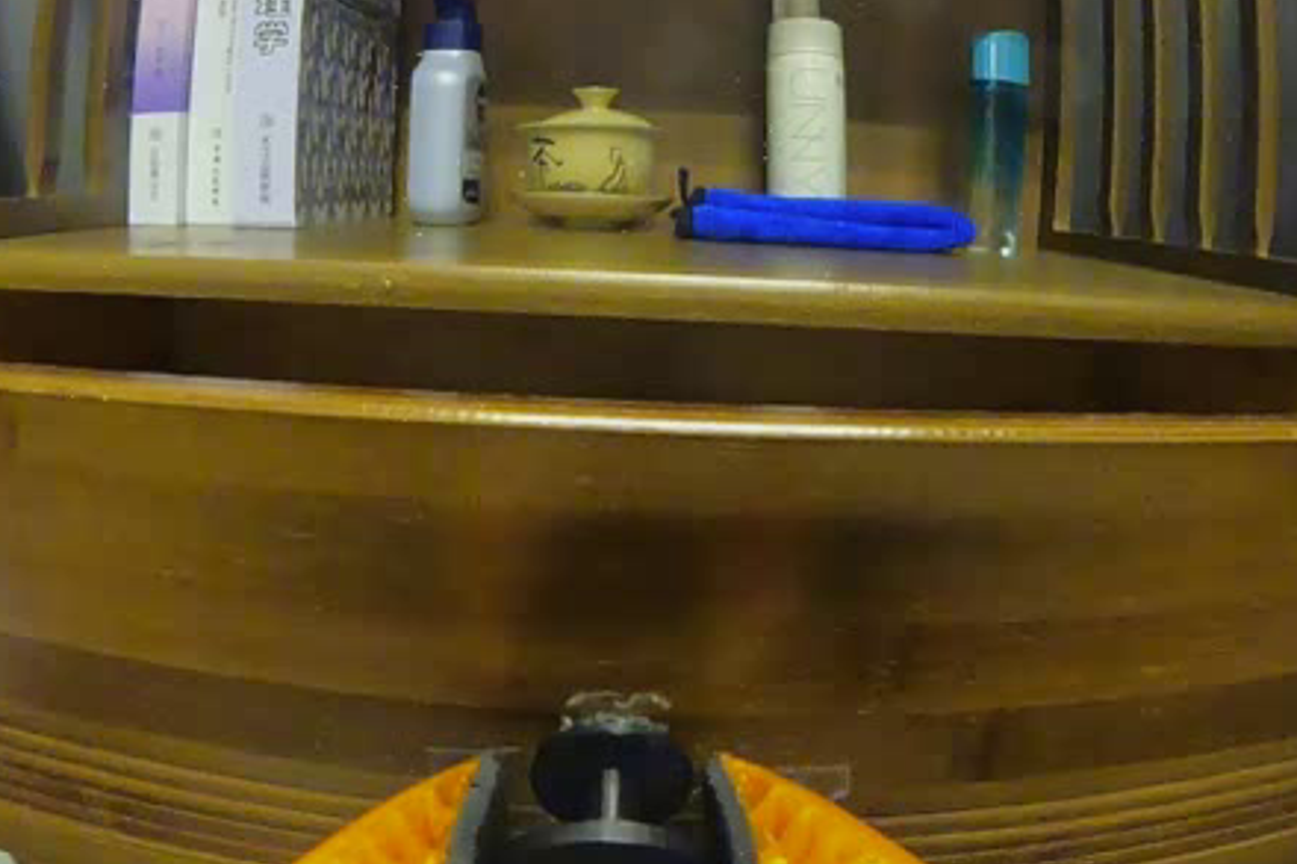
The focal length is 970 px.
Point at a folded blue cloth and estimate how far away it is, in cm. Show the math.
Location: (826, 222)
Edges: (682, 214), (977, 231)
Size in pixels = sqrt((977 - 682)^2 + (231 - 214)^2) = 295 px
True size ≈ 14.1 cm
Distance from the camera = focal length * true size / size in pixels = 970 * 14.1 / 295 = 46.4 cm
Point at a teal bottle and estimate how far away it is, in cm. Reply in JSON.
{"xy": [1000, 134], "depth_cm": 49.1}
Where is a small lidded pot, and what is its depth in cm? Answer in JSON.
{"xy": [591, 157], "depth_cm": 48.0}
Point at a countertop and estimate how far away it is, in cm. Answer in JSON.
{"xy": [635, 281], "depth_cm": 27.1}
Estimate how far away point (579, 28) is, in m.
0.580
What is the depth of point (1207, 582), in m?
0.146
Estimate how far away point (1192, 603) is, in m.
0.146
